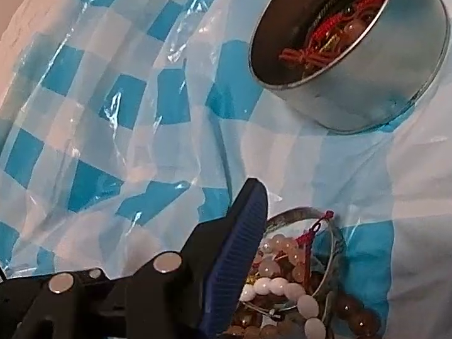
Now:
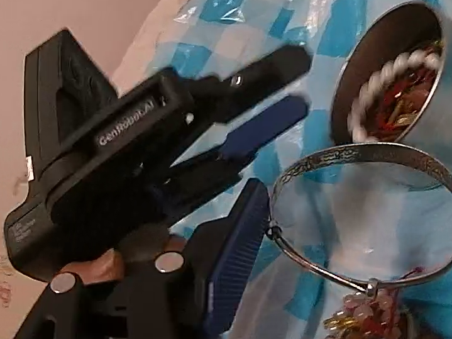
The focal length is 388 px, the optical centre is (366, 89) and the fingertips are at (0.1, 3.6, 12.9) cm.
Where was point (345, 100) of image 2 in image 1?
[270, 30]
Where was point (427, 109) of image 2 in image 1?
[361, 43]
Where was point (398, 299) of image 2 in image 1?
[312, 254]
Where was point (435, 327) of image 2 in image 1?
[355, 287]
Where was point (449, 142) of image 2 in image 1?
[382, 82]
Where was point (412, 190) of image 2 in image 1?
[334, 133]
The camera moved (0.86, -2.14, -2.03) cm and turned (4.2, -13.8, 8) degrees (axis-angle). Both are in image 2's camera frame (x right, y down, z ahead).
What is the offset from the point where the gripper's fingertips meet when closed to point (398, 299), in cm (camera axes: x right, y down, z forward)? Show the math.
In image 1: (312, 254)
Lens distortion: too large to triangulate
Estimated depth: about 17.4 cm
Right of the camera: about 1.6 cm
Down from the camera: about 10.5 cm
Offset = (right, down, depth) - fingertips = (1.6, 10.5, 17.4) - (0.1, 3.6, 12.9) = (1.5, 6.9, 4.5) cm
Between the fingers? no
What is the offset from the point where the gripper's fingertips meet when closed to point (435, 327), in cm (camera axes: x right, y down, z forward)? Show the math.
In image 1: (355, 287)
Lens distortion: too large to triangulate
Estimated depth: about 15.5 cm
Right of the camera: about 3.3 cm
Down from the camera: about 11.1 cm
Offset = (right, down, depth) - fingertips = (3.3, 11.1, 15.5) - (0.1, 3.6, 12.9) = (3.2, 7.5, 2.6) cm
Between the fingers? no
